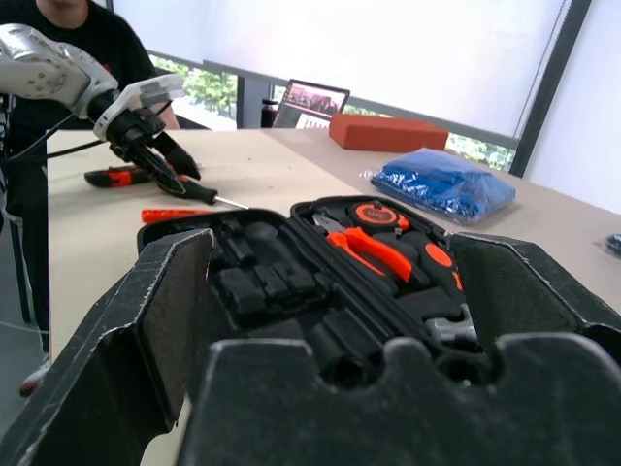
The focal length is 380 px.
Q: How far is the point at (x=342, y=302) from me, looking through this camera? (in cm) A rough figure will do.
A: roughly 30 centimetres
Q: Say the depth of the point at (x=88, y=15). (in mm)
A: roughly 983 millimetres
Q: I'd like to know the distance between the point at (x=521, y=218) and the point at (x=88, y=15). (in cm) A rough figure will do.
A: roughly 113 centimetres
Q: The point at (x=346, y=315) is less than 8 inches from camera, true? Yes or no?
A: no
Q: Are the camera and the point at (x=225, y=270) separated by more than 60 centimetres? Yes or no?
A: no
